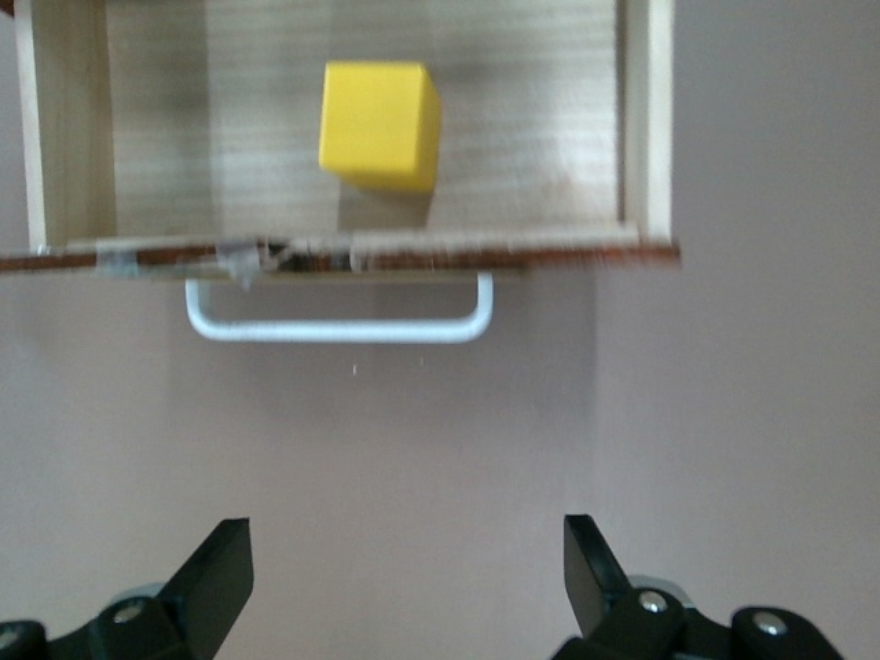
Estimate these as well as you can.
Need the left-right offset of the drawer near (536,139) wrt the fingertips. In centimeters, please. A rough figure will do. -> 6 centimeters right
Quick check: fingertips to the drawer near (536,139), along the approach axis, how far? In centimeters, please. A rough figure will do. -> 14 centimeters
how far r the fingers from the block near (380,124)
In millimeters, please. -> 180 millimeters
